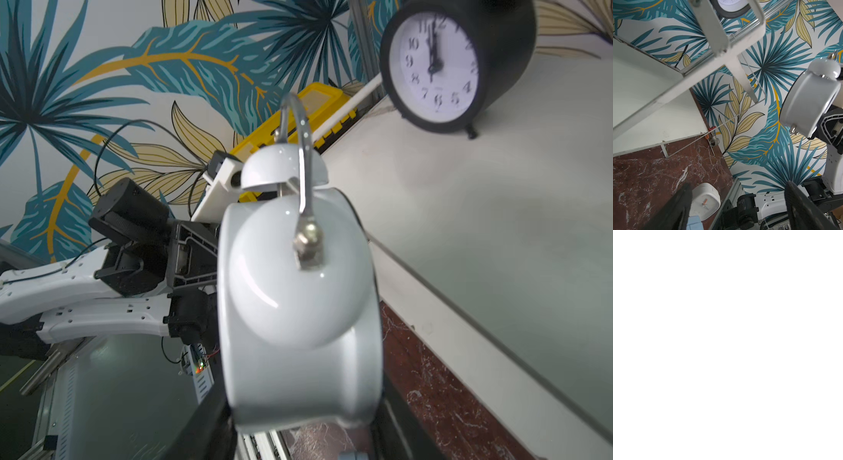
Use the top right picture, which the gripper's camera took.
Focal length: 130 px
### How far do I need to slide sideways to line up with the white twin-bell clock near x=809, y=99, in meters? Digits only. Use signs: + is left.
-0.092

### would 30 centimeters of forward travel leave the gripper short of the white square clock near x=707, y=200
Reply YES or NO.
NO

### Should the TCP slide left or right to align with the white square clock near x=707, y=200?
left

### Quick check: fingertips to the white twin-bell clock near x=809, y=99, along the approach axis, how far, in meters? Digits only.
0.094

